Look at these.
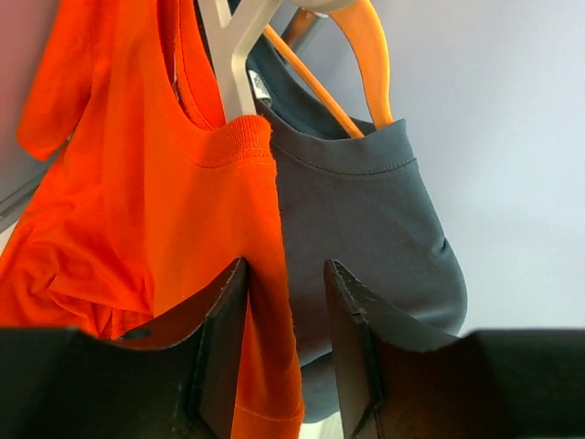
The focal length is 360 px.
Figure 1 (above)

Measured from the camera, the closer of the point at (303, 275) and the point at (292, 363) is the point at (292, 363).
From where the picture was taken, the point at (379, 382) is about 6.2 cm away.
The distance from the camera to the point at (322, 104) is 26.6 cm.
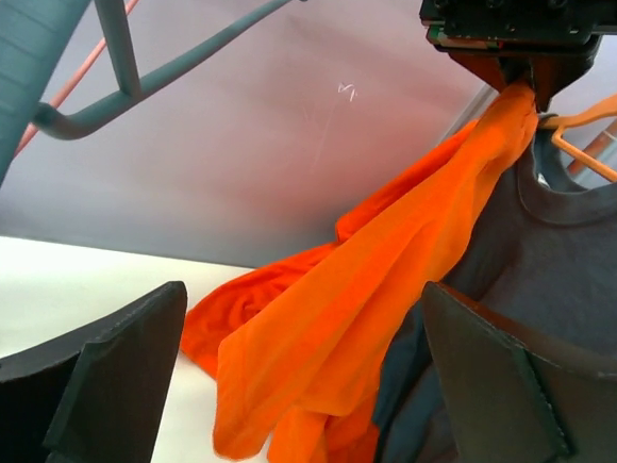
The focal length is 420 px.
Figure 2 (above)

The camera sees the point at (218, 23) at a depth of 40.3 cm.
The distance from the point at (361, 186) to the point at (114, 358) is 53.8 cm.
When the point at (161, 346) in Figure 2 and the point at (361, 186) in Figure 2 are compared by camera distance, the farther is the point at (361, 186) in Figure 2.
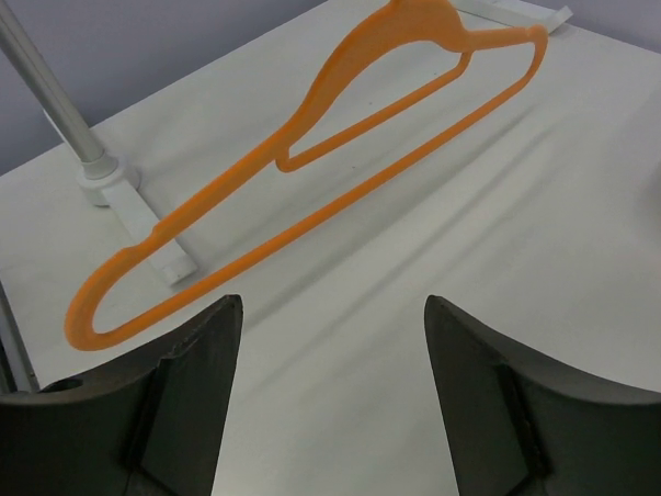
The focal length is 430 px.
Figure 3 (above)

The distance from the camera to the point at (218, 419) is 11.8 cm.
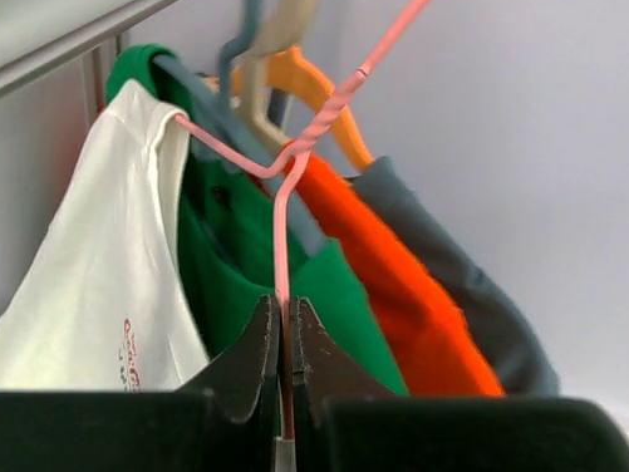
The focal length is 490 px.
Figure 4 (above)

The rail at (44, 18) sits 10.4 cm from the camera.
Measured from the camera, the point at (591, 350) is 53.8 cm away.
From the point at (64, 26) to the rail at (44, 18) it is 0.5 cm.
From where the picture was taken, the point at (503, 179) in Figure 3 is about 40.4 cm away.
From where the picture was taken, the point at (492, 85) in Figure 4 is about 38.5 cm away.
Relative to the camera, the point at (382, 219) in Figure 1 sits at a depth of 25.2 cm.
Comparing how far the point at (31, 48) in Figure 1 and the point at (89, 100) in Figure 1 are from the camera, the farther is the point at (89, 100) in Figure 1.
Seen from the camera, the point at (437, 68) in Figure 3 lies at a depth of 52.3 cm.
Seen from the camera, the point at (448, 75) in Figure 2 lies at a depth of 51.2 cm.
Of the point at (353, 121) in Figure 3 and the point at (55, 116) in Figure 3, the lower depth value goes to the point at (55, 116) in Figure 3.
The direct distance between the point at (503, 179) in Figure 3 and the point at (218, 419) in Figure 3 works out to 36.4 cm.
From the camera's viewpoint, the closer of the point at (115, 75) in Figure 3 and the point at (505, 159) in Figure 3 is the point at (505, 159) in Figure 3.
